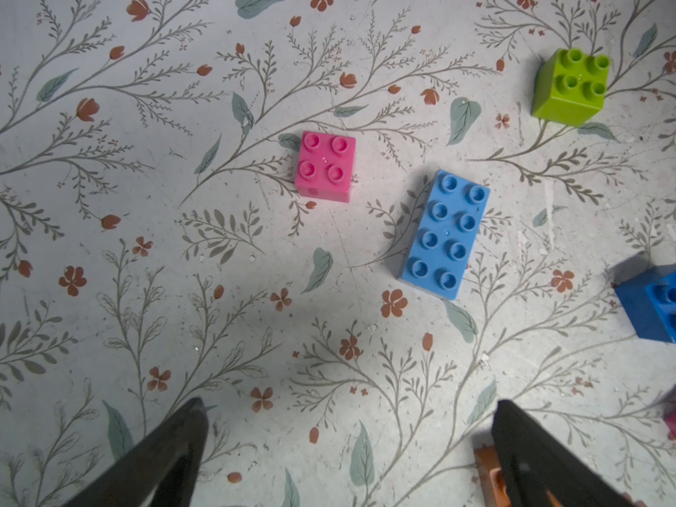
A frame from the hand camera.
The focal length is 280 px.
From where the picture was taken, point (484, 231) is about 0.173 meters away.
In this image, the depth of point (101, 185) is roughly 0.192 meters.
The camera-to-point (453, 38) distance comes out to 0.190 meters.
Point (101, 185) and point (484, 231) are 0.245 meters apart.
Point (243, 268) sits 0.180 meters from the camera.
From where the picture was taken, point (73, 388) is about 0.177 meters away.
